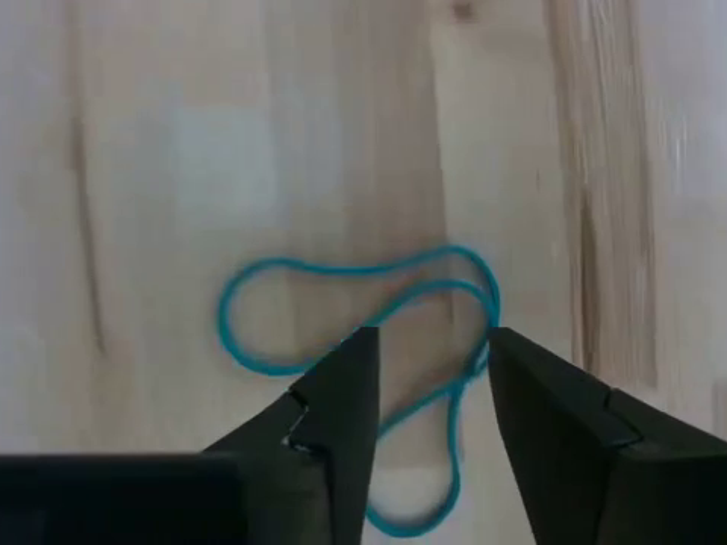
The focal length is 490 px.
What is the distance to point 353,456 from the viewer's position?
72 millimetres

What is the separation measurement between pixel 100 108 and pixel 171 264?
0.045 metres

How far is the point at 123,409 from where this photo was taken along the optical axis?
0.456 feet

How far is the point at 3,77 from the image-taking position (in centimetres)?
13.4

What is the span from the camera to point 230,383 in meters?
0.138

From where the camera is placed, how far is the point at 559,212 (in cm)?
13.5

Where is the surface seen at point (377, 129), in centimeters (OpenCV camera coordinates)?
(0.4, -3.9, 13.4)

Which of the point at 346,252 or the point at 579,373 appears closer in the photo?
the point at 579,373

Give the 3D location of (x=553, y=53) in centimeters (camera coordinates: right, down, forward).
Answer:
(5.3, -6.1, 13.2)

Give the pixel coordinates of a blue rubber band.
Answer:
[356, 303]

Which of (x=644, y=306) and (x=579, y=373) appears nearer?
(x=579, y=373)

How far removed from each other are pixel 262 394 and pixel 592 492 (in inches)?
3.74

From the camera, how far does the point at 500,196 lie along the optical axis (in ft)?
0.442

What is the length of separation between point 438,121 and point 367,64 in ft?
0.081

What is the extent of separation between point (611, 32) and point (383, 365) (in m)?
0.113

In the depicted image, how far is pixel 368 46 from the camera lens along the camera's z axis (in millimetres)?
132

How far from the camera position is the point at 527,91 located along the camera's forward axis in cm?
13.3
